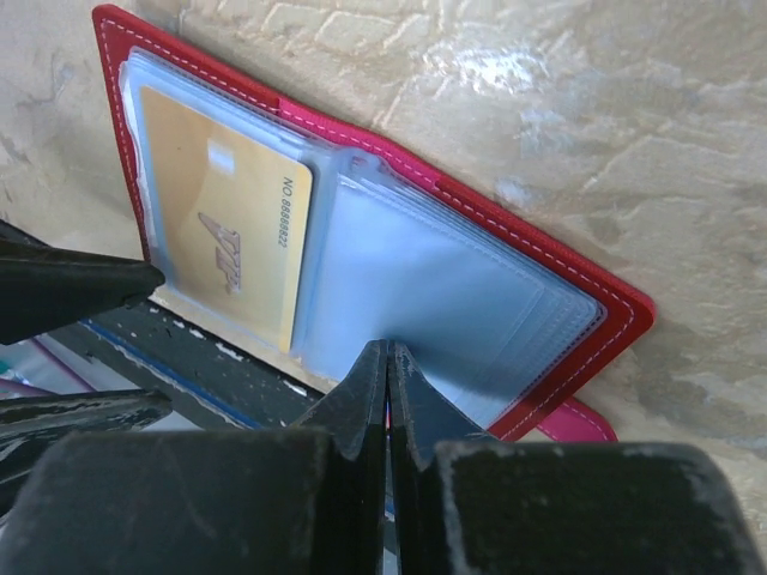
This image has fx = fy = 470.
<question>What are the coordinates, in cm, of the gold card in a camera-centered frame with axes x right, y up, z forward?</question>
<answer>-4.7, 2.9, 13.8</answer>
